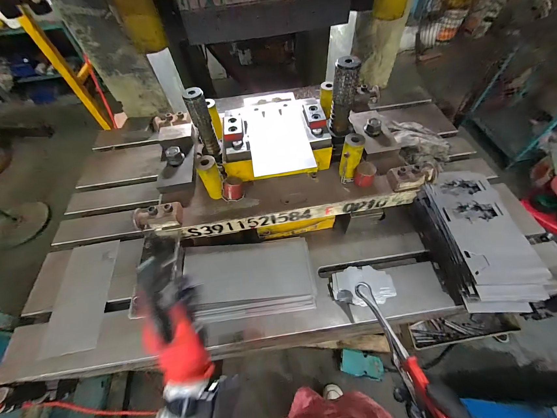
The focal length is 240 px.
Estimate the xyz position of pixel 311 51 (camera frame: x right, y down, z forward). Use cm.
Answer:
(27.7, -132.2, 203.3)

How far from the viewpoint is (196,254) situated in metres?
0.521

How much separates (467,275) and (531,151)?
2309mm

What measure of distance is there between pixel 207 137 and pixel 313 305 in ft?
1.406

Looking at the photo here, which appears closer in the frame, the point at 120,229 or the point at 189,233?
the point at 189,233

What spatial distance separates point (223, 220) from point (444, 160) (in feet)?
2.148

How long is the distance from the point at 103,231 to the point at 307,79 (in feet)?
6.685

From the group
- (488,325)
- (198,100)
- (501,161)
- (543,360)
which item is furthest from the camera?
(501,161)

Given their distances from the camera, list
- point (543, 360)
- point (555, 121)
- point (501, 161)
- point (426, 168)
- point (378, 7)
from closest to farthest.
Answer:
point (378, 7) < point (426, 168) < point (543, 360) < point (555, 121) < point (501, 161)

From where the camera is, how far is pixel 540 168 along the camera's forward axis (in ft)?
6.245

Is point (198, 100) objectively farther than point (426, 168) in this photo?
No

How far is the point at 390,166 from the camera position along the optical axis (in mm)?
583

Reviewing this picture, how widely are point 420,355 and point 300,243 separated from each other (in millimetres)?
1113

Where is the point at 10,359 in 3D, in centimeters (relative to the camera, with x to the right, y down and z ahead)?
(-56.8, 31.9, 51.6)

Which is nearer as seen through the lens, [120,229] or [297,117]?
[297,117]

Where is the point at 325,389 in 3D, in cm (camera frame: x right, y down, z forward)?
(22.0, 84.8, 114.0)

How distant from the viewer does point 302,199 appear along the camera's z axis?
0.534 m

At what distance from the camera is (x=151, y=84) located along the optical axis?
0.842 m

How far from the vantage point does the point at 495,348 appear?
130.9 cm

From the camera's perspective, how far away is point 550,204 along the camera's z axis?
0.883 meters

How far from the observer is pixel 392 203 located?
546mm

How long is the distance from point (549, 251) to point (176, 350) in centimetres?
78.9

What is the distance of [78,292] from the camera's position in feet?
1.903
